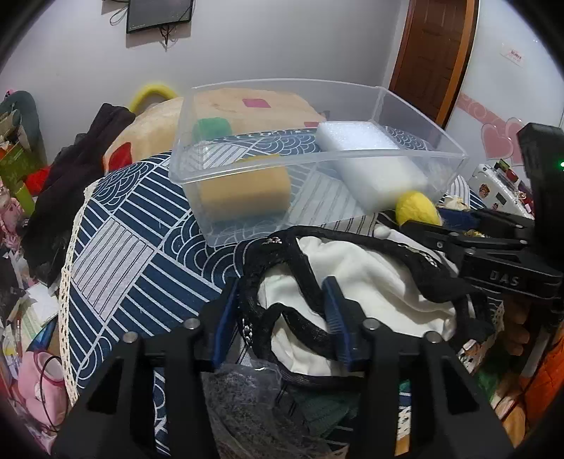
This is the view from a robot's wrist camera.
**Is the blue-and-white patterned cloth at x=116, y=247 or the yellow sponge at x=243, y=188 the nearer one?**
Going with the yellow sponge.

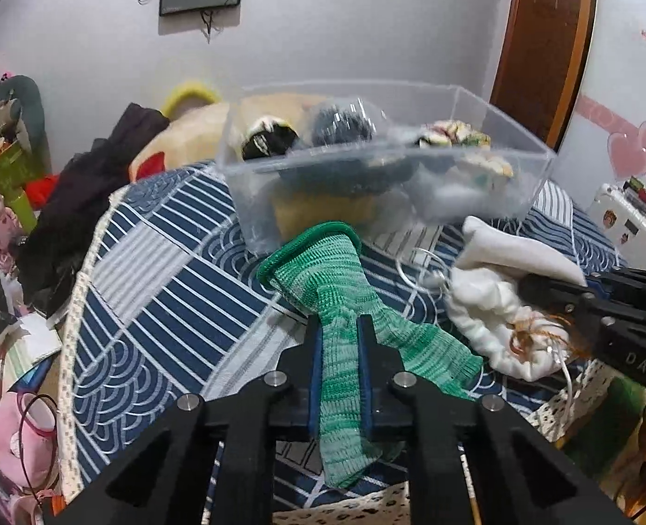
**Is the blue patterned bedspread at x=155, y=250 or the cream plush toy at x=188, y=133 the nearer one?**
Going with the blue patterned bedspread.

